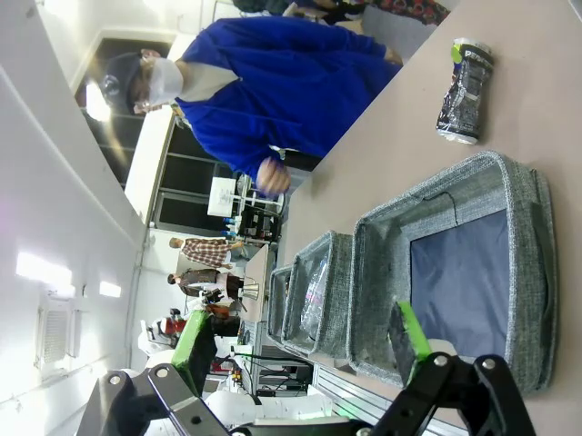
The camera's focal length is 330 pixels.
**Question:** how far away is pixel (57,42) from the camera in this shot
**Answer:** 2.58 metres

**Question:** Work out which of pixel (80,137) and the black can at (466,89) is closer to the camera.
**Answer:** The black can at (466,89)

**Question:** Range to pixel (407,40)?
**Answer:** 1.95 metres

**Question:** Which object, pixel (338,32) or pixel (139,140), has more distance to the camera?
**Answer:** Pixel (139,140)

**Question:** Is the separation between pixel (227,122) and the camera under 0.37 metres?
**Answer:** No

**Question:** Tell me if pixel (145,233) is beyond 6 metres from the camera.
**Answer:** No

